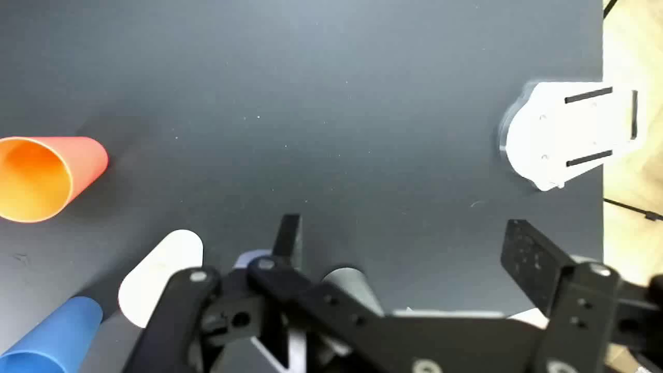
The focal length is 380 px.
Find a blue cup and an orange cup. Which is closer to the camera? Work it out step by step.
Blue cup: at (49, 351), depth ≈ 44.2 cm
Orange cup: at (52, 166), depth ≈ 51.1 cm
Compare the depths: 44.2 < 51.1
Closer: blue cup
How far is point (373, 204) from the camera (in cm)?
64.0
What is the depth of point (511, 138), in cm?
63.8
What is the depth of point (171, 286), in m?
0.103
